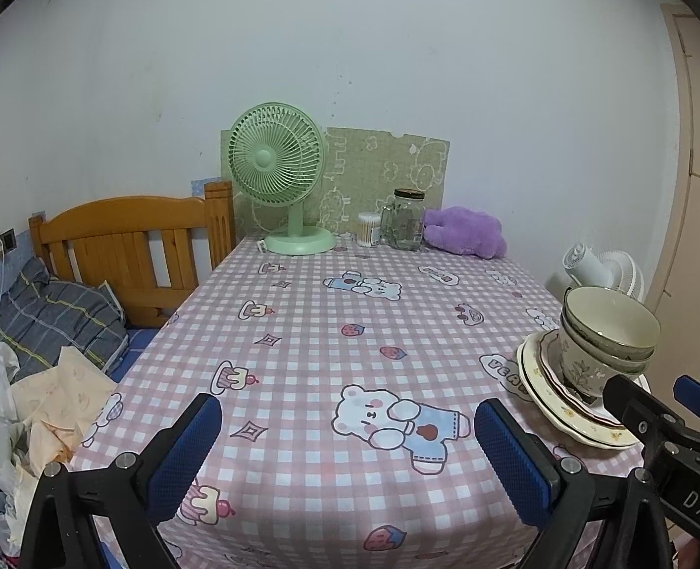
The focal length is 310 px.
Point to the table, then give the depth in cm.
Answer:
(343, 320), 42.2 cm

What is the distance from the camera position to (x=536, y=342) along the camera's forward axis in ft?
1.049

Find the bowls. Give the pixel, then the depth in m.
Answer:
(606, 339), 0.195 m

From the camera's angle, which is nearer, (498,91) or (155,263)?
(498,91)

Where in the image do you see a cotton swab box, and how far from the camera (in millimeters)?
(368,231), 698 millimeters

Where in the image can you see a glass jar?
(405, 221)

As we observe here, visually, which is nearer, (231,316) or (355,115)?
(231,316)

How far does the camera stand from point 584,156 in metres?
0.682

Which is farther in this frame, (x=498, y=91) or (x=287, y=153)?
(x=498, y=91)

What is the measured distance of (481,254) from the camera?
2.337ft

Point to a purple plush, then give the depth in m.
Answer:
[467, 233], 0.703 m

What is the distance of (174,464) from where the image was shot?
63 mm

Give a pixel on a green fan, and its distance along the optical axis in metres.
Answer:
(279, 186), 0.550 metres

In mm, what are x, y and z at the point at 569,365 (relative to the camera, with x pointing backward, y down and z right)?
(-244, 78, 225)

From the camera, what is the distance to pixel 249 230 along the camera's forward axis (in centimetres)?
79.7

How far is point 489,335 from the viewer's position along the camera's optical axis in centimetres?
40.7

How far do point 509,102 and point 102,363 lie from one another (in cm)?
131.6

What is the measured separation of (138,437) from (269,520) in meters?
0.150

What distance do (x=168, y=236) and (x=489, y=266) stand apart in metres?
0.865

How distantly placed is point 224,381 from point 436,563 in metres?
0.278

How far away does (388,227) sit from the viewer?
0.706 m

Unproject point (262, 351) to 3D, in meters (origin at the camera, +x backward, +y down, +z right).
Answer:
(-0.345, 0.079, -0.105)

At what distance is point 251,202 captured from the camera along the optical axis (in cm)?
76.5
